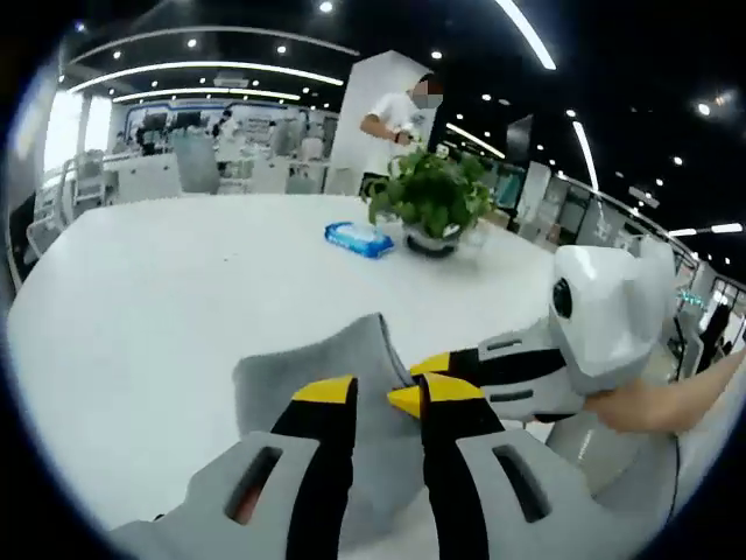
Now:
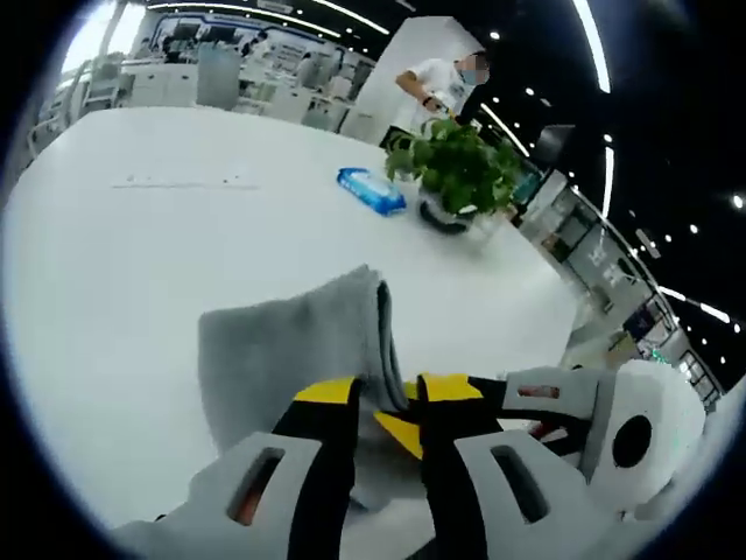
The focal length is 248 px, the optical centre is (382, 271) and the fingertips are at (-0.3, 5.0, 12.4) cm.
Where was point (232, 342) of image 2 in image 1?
[265, 381]
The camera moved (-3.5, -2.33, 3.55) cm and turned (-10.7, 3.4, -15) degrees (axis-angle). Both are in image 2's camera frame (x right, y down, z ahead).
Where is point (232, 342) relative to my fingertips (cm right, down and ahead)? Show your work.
Same point in image 1: (265, 381)
Lens distortion: too large to triangulate
Depth by eye ≈ 17.2 cm
Right of the camera ≈ -12.4 cm
Down from the camera ≈ 5.9 cm
From the fingertips = (right, down, depth) - fingertips = (-12.4, 5.9, 17.2) - (-0.3, 5.0, 12.4) = (-12.1, 0.9, 4.8) cm
If I closed now, would that point be between the fingertips? no
